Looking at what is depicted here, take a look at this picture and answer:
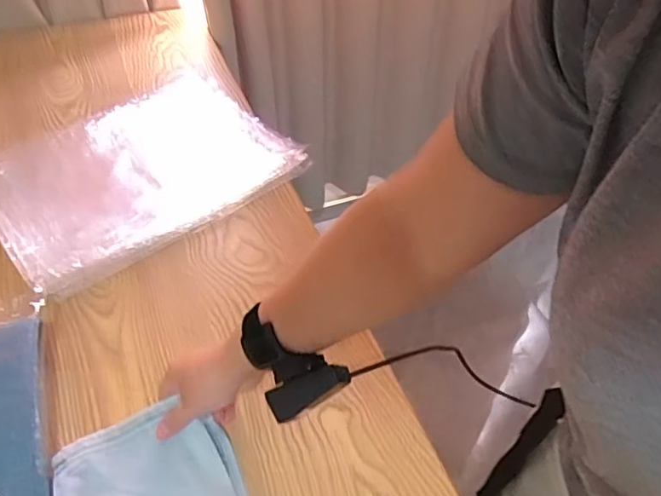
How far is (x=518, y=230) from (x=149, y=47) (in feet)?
3.042

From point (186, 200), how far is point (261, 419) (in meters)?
0.336

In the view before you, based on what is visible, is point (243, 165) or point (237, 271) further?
point (243, 165)

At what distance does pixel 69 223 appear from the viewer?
72.5 cm

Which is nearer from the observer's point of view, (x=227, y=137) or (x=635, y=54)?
(x=635, y=54)

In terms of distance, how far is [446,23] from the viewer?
1658mm

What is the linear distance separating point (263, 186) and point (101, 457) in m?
0.410

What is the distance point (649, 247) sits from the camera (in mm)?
200

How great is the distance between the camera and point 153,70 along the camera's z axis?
1031 mm

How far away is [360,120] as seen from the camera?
1926 millimetres

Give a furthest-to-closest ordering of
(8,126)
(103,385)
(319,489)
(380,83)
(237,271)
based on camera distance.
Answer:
(380,83)
(8,126)
(237,271)
(103,385)
(319,489)

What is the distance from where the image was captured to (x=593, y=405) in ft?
0.765

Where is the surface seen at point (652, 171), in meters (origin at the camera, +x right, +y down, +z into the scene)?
(0.110, -0.026, 0.196)

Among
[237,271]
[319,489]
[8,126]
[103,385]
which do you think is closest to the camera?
[319,489]

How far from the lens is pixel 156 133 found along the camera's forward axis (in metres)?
0.882

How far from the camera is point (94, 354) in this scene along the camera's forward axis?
63.4cm

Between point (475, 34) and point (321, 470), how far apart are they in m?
1.487

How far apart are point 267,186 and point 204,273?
0.559ft

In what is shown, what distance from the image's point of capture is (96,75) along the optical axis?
99.5 centimetres

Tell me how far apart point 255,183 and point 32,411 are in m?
0.402

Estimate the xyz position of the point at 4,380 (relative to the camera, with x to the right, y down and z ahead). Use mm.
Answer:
(-312, 127, 550)

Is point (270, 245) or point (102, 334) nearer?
point (102, 334)

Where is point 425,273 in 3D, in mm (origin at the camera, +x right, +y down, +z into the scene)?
(66, 17, 399)
